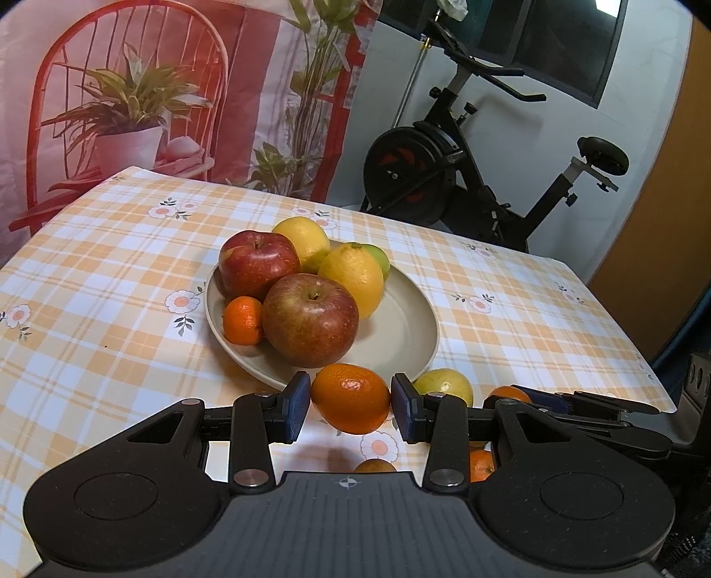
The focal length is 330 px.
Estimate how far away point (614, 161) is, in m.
0.741
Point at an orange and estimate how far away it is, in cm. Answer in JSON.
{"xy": [351, 403], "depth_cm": 14.3}
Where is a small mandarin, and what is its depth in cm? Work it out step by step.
Location: (242, 321)
Edge pixels: (241, 297), (243, 345)
Apparent size = √((243 − 241)² + (345 − 297)²) = 48 px
Actual size ≈ 3.4 cm
Depth = focal length × actual size ÷ apparent size = 330 × 3.4 ÷ 48 = 23.4 cm
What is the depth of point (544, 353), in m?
0.335
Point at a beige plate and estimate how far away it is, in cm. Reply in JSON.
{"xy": [400, 338], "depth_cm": 28.9}
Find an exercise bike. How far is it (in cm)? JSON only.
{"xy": [467, 178], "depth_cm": 121.0}
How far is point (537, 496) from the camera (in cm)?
4.8
